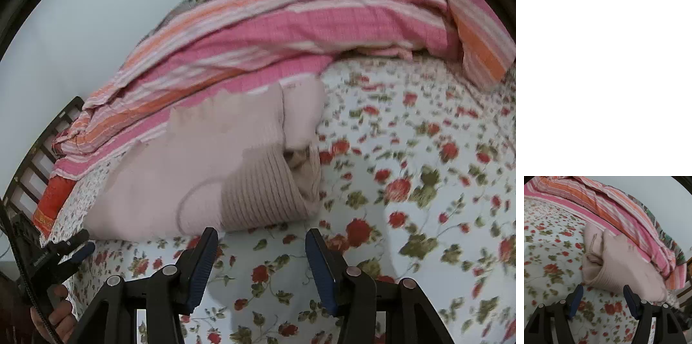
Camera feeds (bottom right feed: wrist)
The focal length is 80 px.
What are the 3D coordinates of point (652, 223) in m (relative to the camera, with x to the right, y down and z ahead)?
(0.320, -0.266, 0.466)

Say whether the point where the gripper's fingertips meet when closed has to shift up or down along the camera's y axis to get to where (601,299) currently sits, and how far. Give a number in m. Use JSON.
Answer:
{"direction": "down", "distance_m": 0.022}

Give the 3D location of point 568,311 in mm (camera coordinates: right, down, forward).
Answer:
(-37, 49, 57)

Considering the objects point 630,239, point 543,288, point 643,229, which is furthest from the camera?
point 630,239

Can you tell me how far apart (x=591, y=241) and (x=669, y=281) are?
0.724 meters

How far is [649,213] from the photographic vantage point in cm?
47.6

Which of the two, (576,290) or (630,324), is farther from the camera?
(630,324)

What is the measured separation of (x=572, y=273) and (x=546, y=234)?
0.112 metres

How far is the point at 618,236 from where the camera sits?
345mm

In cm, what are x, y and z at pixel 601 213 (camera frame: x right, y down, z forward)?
(-3.2, -23.8, 35.1)

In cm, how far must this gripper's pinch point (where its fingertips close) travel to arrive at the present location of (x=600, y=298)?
2.1

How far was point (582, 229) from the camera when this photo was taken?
239 mm

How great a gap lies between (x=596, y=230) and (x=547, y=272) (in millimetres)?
169

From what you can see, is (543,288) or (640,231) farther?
(640,231)

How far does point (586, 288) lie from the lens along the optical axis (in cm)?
11.9

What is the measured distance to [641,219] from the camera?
1.209 ft

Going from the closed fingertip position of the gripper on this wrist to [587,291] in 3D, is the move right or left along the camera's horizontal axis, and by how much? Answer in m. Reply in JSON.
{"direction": "left", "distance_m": 0.024}

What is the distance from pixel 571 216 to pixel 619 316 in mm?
347

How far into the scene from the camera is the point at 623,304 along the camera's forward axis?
0.142 meters

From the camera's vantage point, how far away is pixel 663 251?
49.7 centimetres

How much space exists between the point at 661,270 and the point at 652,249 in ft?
0.882

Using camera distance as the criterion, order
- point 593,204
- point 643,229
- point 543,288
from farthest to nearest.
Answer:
1. point 643,229
2. point 593,204
3. point 543,288

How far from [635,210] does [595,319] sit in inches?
18.63

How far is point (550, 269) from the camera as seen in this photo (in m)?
0.096

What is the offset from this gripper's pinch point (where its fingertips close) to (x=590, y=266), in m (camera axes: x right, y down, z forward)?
(-0.027, -0.032, 0.025)

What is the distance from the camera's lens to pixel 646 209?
1.532ft

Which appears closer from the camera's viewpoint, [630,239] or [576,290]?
[576,290]
